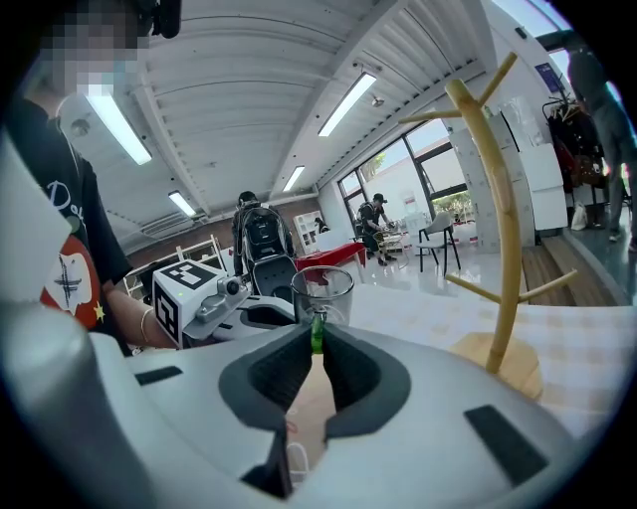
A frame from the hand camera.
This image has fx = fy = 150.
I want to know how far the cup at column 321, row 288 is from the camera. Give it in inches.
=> 5.2 inches
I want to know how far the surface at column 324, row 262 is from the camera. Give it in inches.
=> 60.5 inches
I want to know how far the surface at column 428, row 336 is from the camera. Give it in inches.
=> 8.8 inches
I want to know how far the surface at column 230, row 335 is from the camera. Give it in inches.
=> 4.7 inches
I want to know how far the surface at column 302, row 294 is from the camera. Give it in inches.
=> 4.5 inches
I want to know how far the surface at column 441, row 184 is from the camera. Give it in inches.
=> 93.5 inches
